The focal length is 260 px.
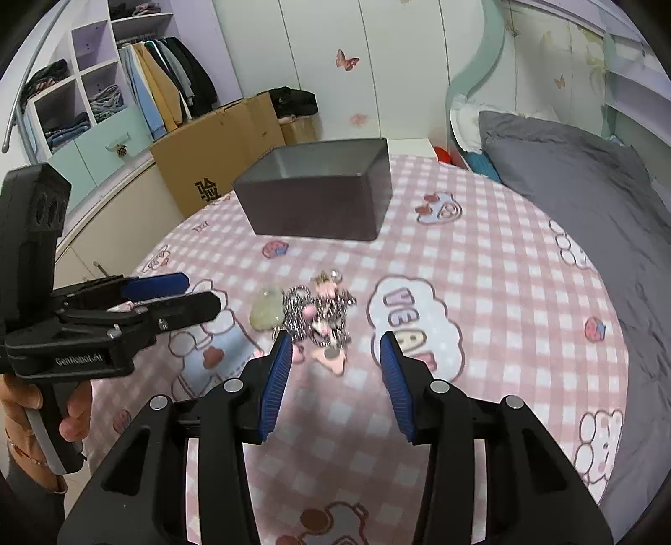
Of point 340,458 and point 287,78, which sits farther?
point 287,78

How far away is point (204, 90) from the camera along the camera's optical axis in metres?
0.986

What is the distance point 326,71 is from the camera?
3.419ft

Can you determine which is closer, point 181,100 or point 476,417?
point 476,417

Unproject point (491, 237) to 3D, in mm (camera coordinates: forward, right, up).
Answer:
(206, 143, 32)

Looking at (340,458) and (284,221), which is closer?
(340,458)

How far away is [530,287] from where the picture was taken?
160 mm

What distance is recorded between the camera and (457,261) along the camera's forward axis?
0.195m

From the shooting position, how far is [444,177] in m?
0.291

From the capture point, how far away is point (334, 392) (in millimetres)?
145

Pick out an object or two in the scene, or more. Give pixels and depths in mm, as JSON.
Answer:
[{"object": "jewelry", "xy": [310, 314], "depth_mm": 175}, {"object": "pink cloth", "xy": [482, 268], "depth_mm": 184}, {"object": "box", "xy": [318, 200], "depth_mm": 217}]

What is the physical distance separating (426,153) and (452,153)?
0.621ft

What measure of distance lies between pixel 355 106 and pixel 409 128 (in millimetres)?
315

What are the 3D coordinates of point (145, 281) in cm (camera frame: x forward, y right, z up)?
(16.3, -14.7, -0.7)

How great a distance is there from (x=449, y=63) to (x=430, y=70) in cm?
11.0

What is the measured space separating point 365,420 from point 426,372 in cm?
6.4

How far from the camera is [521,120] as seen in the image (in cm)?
78.0

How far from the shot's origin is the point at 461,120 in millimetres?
985
